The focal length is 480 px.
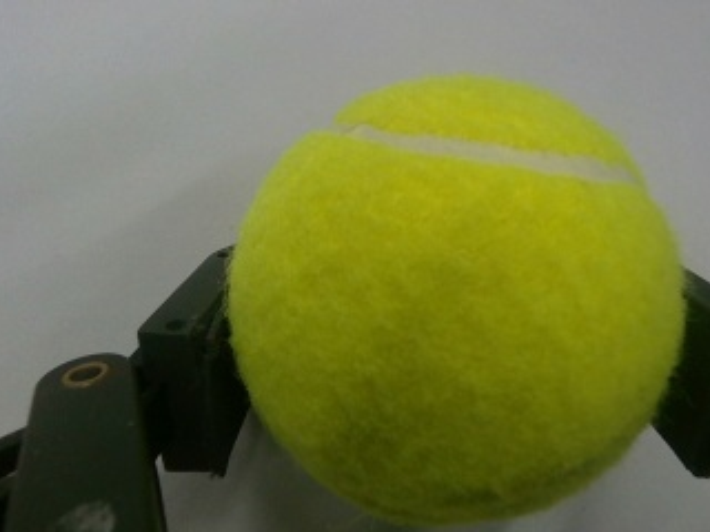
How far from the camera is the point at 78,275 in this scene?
0.107 meters

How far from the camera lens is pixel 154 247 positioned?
111 millimetres

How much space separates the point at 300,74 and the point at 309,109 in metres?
0.012

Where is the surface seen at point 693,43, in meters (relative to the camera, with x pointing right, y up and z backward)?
(0.119, 0.078, -0.161)

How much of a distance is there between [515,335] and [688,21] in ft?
0.618

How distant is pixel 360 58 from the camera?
0.140 metres

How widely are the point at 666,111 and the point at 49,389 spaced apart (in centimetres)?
17.4

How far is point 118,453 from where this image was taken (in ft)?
0.179

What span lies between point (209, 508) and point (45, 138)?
9.3cm

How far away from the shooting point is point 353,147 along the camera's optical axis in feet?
0.162

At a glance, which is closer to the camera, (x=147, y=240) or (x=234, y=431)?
(x=234, y=431)

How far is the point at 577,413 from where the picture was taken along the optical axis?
0.146ft

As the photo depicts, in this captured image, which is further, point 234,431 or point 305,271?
point 234,431

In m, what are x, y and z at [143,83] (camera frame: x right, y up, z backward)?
(-0.055, 0.048, -0.128)

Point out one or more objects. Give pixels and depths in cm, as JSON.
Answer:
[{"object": "yellow-green tennis ball", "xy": [453, 300], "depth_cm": 4.1}]

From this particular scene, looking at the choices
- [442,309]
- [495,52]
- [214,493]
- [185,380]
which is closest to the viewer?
[442,309]

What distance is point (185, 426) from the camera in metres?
0.073

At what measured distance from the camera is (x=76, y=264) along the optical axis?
0.107 meters
